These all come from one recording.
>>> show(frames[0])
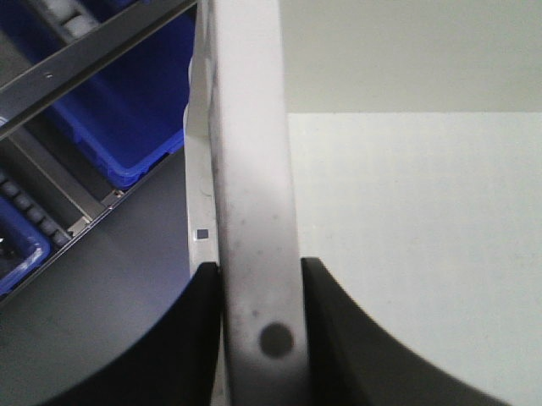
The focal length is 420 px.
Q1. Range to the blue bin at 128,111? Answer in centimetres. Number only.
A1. 115.1

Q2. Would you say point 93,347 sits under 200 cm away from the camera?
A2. Yes

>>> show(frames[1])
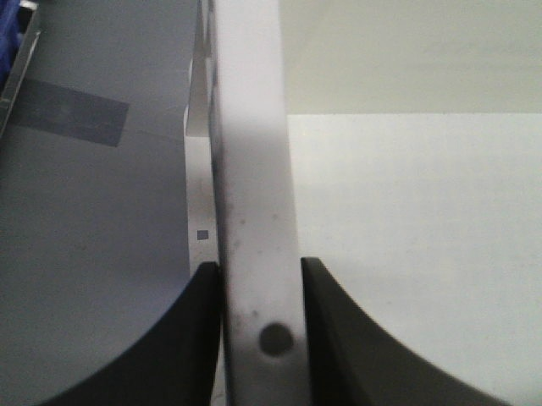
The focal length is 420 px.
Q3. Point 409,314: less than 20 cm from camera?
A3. No

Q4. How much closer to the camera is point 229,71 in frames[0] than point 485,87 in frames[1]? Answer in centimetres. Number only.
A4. 21.2

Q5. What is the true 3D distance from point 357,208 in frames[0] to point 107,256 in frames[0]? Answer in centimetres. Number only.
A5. 87.6

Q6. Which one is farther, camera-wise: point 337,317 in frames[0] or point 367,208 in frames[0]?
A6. point 367,208 in frames[0]

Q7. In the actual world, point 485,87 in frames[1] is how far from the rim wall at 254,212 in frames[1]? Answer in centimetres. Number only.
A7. 28.8

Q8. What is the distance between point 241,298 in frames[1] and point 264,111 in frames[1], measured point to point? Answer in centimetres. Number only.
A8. 4.2

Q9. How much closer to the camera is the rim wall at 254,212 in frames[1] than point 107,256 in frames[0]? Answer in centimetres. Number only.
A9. 95.9

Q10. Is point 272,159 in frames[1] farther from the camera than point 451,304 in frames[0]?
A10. No

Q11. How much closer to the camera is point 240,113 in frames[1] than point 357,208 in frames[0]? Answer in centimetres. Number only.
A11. 22.6

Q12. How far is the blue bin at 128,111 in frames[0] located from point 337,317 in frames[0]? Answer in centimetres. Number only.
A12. 115.6

